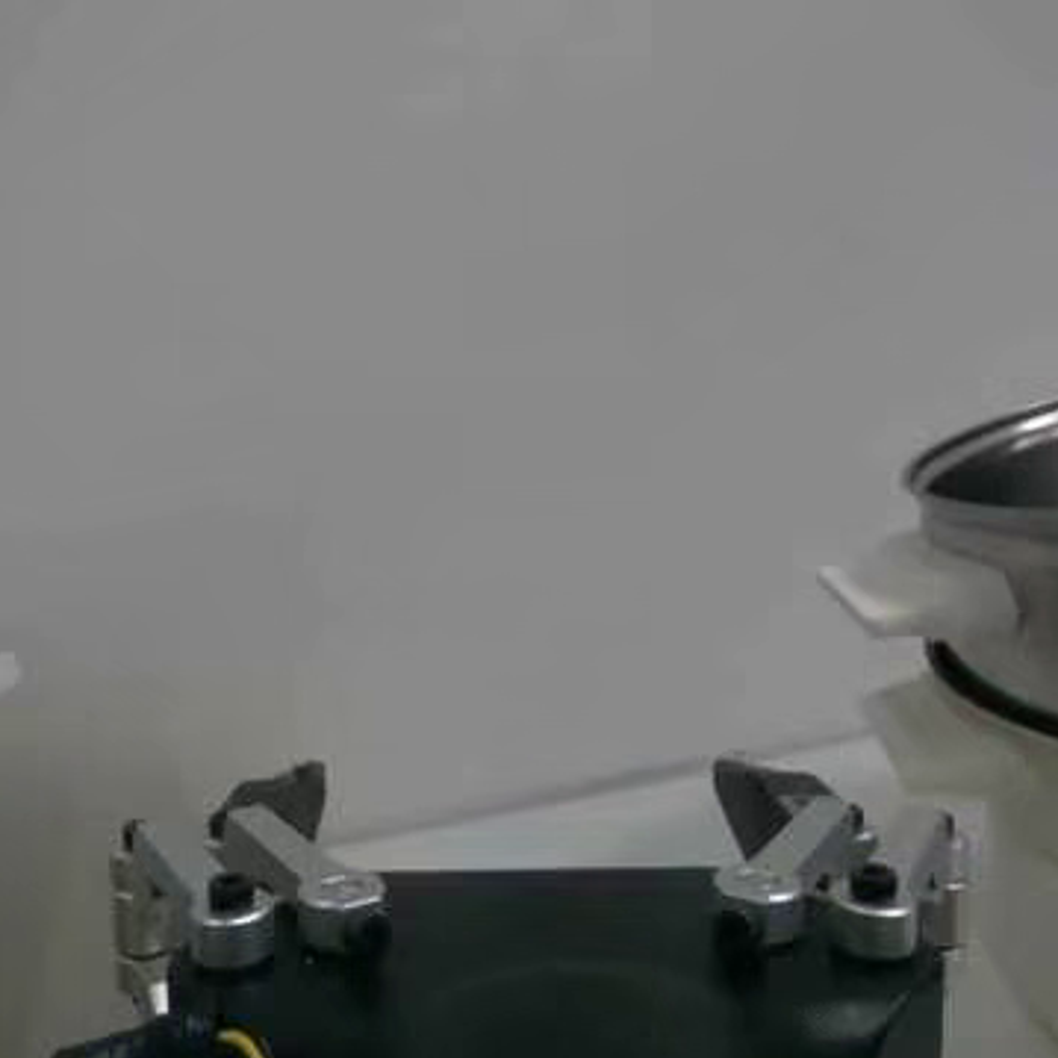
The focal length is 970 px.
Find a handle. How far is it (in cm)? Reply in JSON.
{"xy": [912, 587], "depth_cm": 33.0}
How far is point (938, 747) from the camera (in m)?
0.343
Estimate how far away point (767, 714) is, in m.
0.679
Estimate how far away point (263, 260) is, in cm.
65.4
